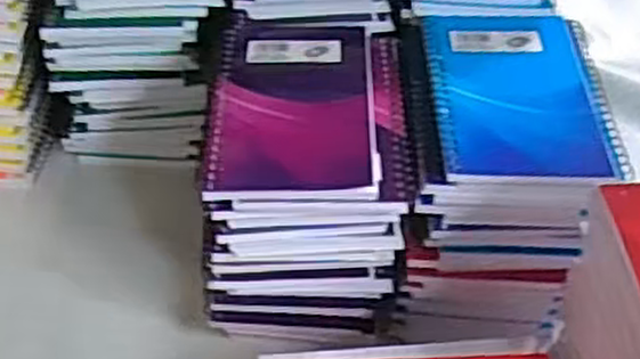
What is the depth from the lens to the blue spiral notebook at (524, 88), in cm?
45.9
